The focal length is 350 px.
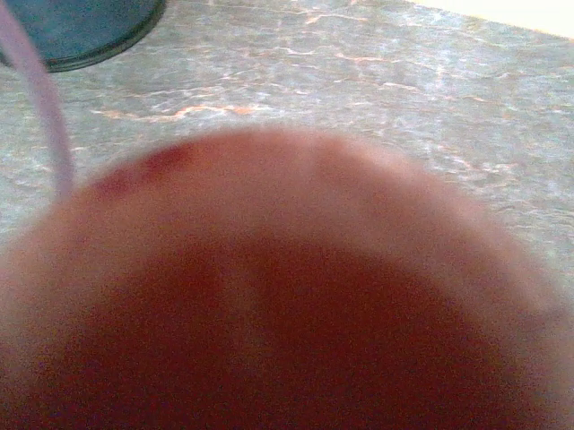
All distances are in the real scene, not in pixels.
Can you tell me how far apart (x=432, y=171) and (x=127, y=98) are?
0.324 metres

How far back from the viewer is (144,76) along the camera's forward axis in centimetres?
39.4

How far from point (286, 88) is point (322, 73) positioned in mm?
44

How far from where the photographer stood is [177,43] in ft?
1.374

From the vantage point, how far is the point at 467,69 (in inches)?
14.88

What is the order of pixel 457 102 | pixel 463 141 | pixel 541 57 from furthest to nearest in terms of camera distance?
pixel 541 57, pixel 457 102, pixel 463 141

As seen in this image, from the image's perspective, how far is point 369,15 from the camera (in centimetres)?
42.8

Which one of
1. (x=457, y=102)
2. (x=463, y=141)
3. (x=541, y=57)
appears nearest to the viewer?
(x=463, y=141)

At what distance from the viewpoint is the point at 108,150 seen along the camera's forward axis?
13.65 inches

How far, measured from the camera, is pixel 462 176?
12.43 inches

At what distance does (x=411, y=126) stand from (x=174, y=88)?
255 millimetres

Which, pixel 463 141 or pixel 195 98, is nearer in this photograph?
pixel 463 141

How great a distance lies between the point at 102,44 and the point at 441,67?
38.3 cm

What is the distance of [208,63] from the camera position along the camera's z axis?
40.0 cm

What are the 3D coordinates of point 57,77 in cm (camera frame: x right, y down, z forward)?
(-26.8, -15.5, 40.0)

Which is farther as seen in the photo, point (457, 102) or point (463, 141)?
point (457, 102)

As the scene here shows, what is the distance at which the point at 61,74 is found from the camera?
401mm

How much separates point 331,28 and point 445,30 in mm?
134

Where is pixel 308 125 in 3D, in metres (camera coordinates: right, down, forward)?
(0.018, -0.086, 0.350)

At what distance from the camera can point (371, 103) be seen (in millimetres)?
361

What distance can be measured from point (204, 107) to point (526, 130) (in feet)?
1.053

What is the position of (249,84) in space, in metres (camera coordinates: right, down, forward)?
(-0.045, -0.139, 0.381)
